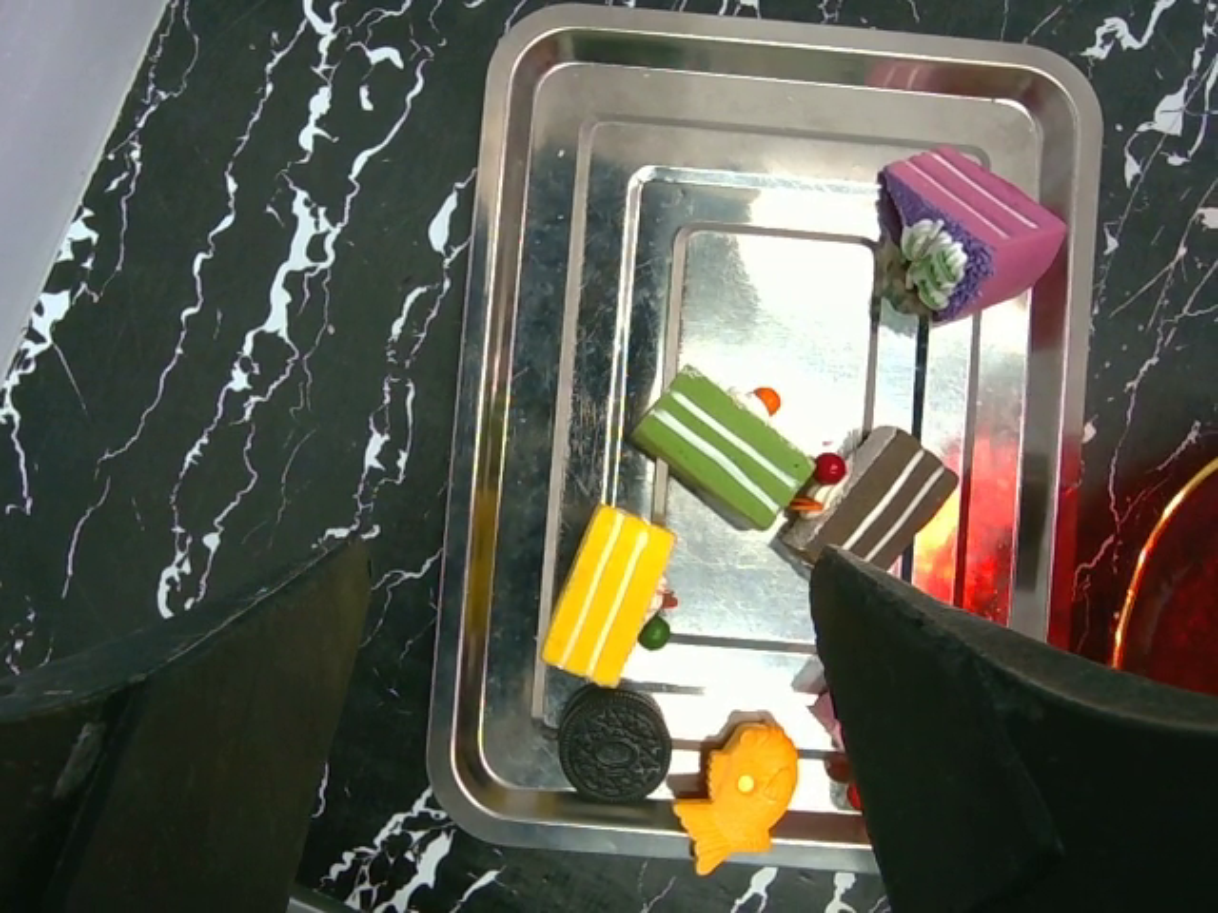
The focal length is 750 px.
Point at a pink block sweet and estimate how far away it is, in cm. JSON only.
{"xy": [975, 242], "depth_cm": 26.9}
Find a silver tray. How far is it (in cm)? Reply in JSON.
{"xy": [674, 213], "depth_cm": 31.6}
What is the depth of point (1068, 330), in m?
0.303
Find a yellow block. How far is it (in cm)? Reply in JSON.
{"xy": [619, 565], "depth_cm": 28.0}
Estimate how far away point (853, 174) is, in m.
0.316
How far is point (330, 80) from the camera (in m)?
0.319
